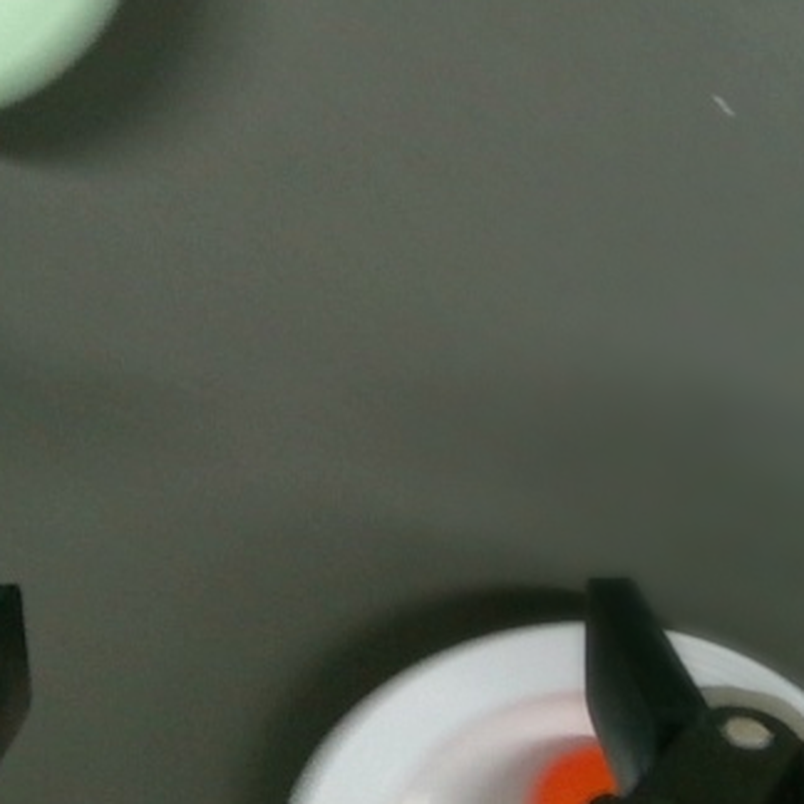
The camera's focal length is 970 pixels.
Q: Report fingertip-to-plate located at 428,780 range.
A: 234 mm
